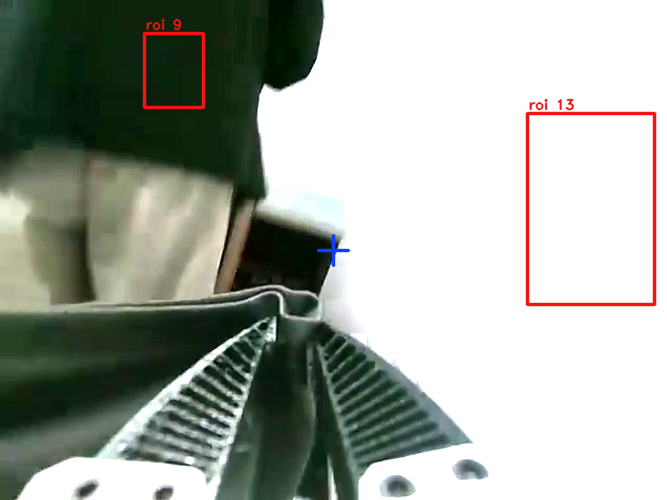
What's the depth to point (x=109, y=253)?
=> The camera is 631 mm from point (x=109, y=253).
